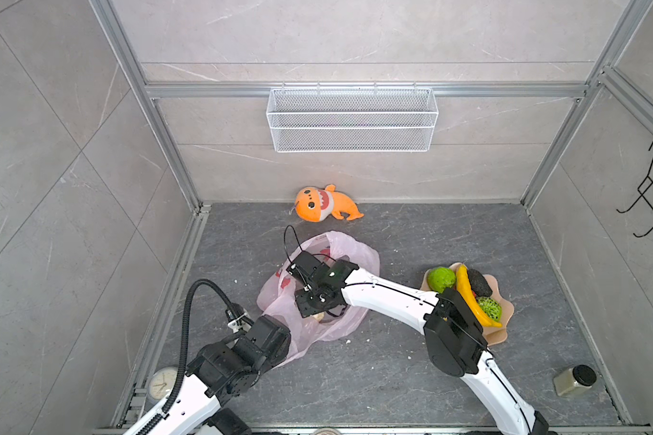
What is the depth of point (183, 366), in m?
0.510
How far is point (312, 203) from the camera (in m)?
1.110
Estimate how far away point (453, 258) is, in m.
1.087
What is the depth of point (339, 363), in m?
0.874
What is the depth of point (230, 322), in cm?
69.6
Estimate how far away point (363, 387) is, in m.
0.839
